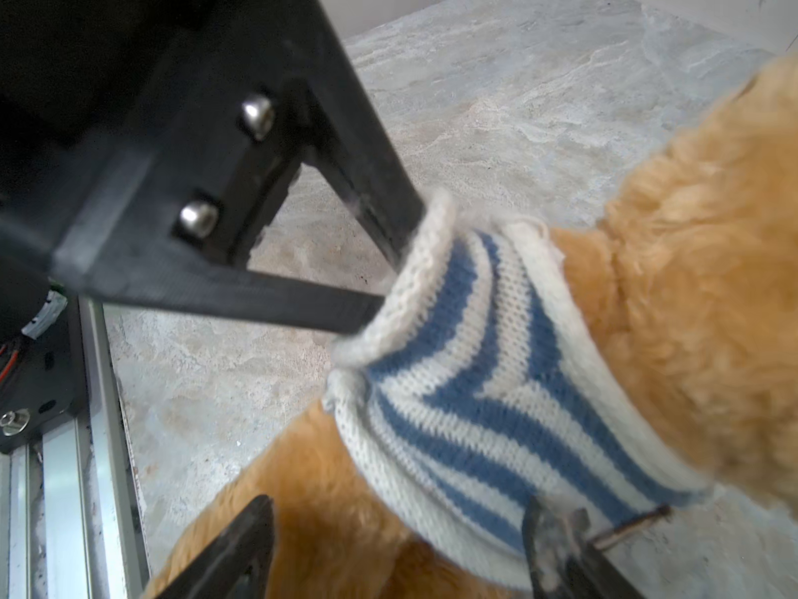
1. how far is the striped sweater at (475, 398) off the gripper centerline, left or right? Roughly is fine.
Right: 2 cm.
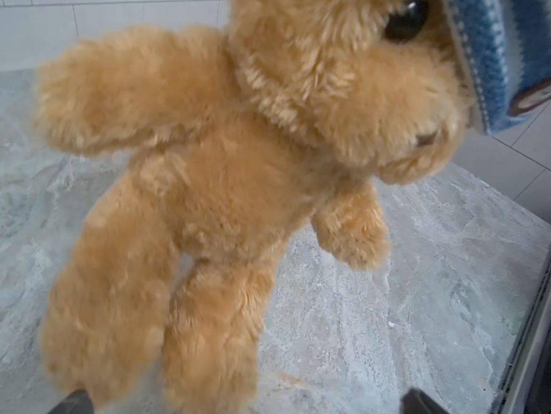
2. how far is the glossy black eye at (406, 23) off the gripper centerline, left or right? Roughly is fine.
Right: 5 cm.
